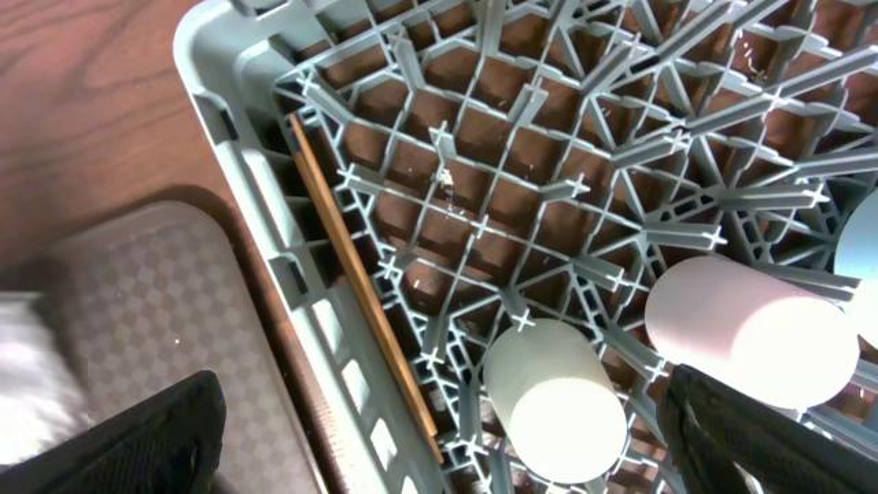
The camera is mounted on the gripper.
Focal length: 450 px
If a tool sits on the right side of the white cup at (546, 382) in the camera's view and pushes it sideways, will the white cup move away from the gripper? No
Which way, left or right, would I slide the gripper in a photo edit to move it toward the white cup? Right
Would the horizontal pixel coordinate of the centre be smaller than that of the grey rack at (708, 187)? Yes
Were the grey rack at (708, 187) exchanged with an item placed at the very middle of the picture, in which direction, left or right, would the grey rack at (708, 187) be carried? Left
